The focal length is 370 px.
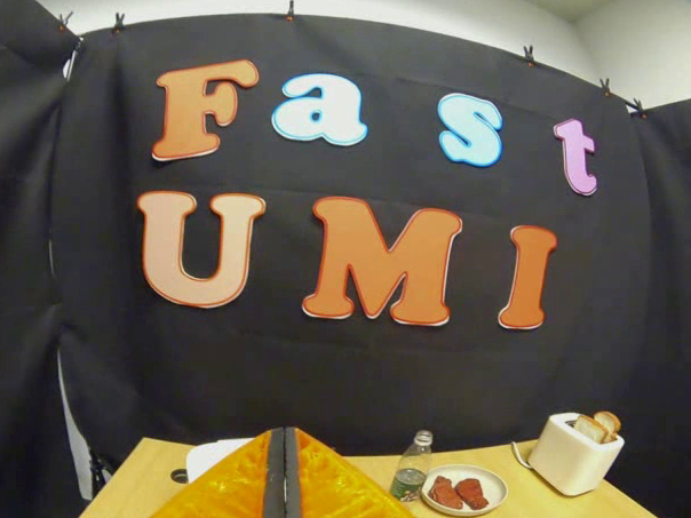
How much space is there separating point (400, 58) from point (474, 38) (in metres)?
0.35

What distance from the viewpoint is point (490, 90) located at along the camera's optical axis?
914 mm

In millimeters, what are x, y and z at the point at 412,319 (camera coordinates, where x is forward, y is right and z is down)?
(869, 166, 164)

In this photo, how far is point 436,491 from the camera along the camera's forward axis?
613 mm

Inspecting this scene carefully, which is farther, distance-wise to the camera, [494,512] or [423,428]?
[423,428]

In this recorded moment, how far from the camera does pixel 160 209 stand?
32.25 inches

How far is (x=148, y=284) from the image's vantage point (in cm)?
83.0

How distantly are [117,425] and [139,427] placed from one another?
0.235 ft

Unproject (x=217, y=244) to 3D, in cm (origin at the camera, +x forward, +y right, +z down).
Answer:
(83.0, -30.1, -4.3)

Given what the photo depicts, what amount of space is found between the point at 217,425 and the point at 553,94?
1.52 meters

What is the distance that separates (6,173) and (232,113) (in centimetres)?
60.9

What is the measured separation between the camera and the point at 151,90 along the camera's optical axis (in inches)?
31.60

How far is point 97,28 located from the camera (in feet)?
2.54

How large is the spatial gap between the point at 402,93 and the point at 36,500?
164.7cm

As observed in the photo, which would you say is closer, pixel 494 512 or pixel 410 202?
pixel 494 512

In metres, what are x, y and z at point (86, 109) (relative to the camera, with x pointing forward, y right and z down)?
(0.778, -0.716, -0.520)

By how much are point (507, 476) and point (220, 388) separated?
77.6cm

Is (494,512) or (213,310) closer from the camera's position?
(494,512)

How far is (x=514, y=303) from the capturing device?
0.90 m

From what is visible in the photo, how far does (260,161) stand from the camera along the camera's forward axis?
0.84 metres

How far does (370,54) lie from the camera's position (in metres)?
0.88
